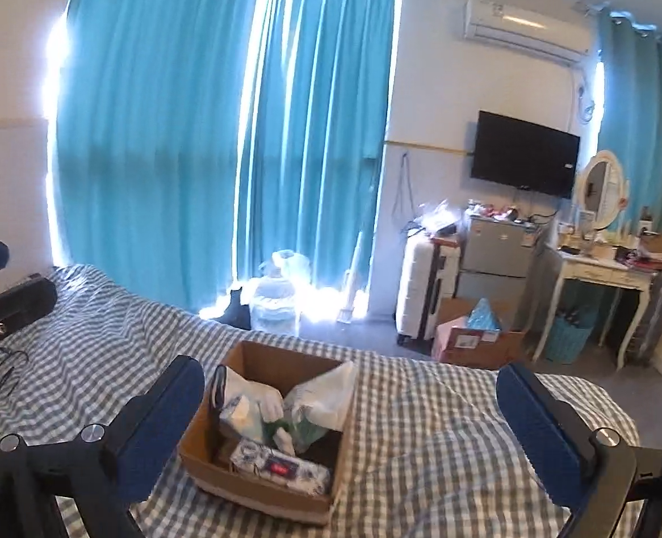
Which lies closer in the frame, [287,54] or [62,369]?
[62,369]

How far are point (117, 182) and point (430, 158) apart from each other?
1726mm

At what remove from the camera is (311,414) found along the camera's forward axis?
1.348 ft

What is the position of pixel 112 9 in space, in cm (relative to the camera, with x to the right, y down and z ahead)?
(-84.4, -95.0, 84.1)

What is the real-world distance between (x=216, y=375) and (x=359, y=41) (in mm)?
2248

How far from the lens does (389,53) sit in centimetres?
194.7

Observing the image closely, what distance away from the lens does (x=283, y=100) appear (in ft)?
7.048

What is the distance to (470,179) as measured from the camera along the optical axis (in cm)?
199.0

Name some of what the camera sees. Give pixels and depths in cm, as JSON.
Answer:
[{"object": "white suitcase", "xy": [427, 294], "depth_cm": 188.0}, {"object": "white dressing table", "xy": [594, 274], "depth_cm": 158.9}, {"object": "red label", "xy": [281, 467], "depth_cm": 34.7}, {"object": "black TV", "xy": [524, 155], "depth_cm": 181.2}, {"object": "cardboard box", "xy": [251, 487], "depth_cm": 31.7}, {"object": "white plush toy", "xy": [271, 402], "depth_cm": 43.0}]

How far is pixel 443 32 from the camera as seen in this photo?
174.6 cm

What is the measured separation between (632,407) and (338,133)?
2511 mm

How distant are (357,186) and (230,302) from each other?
3.705 ft

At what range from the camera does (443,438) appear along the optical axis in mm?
469

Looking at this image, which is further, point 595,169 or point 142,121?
point 595,169

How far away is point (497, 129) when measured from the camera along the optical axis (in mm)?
1798

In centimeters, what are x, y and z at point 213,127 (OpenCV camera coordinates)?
(-66.9, -77.9, 176.7)

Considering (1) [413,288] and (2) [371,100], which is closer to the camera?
(1) [413,288]

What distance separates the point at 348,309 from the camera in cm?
233.0
